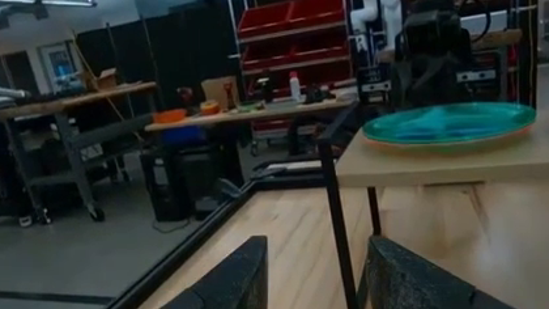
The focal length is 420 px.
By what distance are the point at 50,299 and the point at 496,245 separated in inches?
102.82

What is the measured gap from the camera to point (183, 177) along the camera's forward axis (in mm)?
3354

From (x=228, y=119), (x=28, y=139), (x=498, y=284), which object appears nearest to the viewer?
(x=498, y=284)

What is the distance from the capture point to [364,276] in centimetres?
46.9

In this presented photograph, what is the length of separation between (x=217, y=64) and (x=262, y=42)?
516 mm

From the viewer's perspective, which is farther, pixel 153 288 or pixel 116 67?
pixel 116 67

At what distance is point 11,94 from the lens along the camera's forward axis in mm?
3791

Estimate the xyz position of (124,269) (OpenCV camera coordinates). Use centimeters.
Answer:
(-95.1, 73.0, 267.3)

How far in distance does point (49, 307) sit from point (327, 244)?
7.729ft

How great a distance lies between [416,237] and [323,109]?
2.534 metres

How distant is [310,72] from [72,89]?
7.384ft

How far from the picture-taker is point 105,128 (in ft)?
12.505

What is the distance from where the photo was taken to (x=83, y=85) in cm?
419.9

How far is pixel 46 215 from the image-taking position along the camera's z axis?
376.4 centimetres

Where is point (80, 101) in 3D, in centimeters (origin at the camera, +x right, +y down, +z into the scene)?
(-162.0, -43.8, 361.6)

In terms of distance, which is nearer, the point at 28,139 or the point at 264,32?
the point at 28,139

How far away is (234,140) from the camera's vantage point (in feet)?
11.521

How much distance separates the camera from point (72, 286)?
256.3 cm

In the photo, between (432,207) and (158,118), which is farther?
(158,118)

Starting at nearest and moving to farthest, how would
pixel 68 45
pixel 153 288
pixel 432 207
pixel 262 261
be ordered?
pixel 262 261
pixel 153 288
pixel 432 207
pixel 68 45

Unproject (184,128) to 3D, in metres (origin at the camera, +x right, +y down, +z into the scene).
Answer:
(-0.727, -0.204, 3.509)

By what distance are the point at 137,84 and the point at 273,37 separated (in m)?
1.423

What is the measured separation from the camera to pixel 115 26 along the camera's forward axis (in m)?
4.647
